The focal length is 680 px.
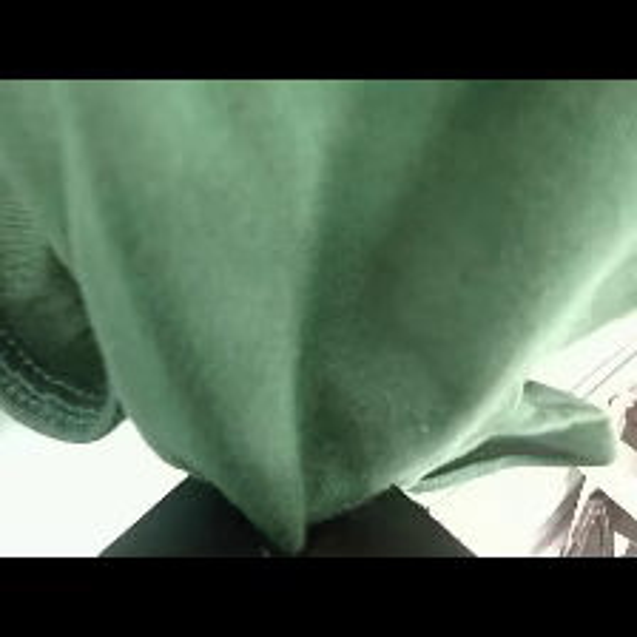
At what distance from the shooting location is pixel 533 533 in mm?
459
